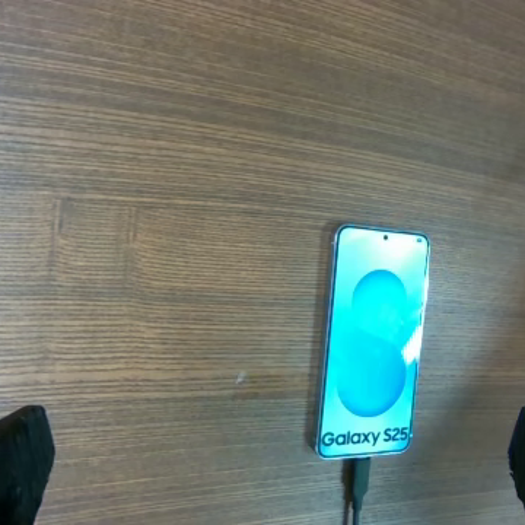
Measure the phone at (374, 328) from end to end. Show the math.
Actual size ≈ 14.5 cm
Edges: (363, 456), (384, 229)
Apparent size = sqrt((384 - 363)^2 + (456 - 229)^2) = 228 px
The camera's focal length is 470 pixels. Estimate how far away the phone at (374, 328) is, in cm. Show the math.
Depth = focal length * actual size / apparent size = 470 * 14.5 / 228 = 29.9 cm
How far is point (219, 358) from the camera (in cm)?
27.2
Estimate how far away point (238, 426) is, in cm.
27.8
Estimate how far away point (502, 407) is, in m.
0.359
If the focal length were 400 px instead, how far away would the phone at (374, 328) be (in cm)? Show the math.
Depth = focal length * actual size / apparent size = 400 * 14.5 / 228 = 25.4 cm
